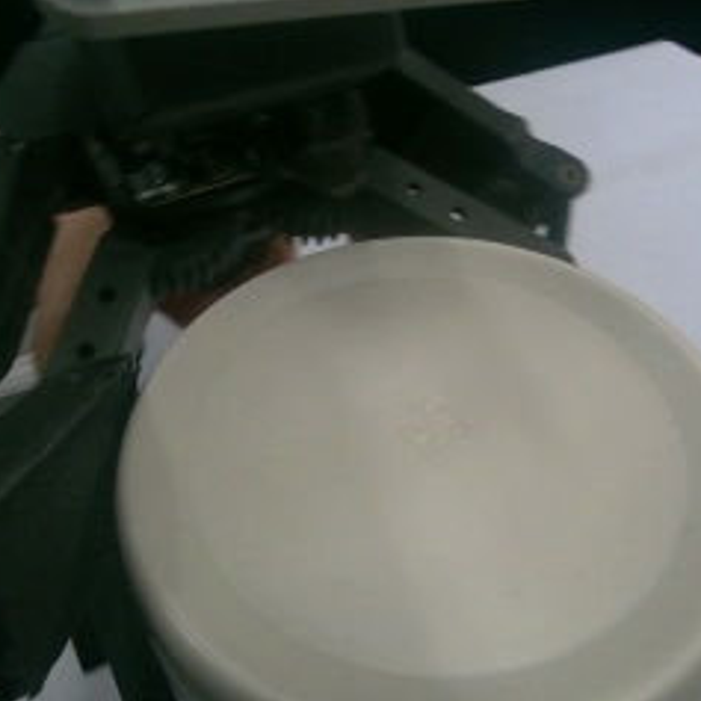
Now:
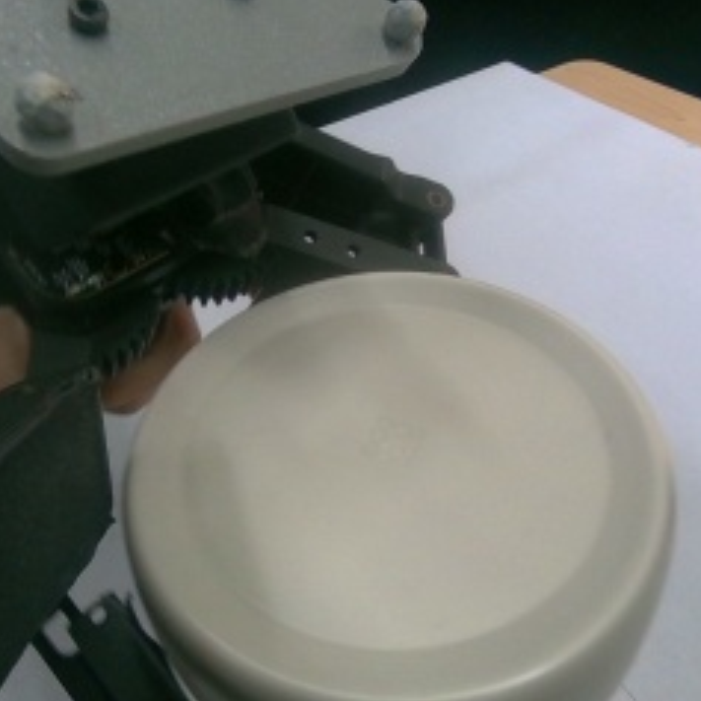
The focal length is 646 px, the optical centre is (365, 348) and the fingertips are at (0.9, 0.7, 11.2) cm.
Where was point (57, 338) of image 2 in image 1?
[125, 243]
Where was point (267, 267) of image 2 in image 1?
[361, 215]
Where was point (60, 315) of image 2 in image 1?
[132, 219]
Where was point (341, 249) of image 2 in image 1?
[445, 210]
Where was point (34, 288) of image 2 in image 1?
[110, 186]
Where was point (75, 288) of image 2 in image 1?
[147, 192]
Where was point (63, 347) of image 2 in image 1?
[129, 253]
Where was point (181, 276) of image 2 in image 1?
[267, 207]
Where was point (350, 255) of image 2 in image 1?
[453, 218]
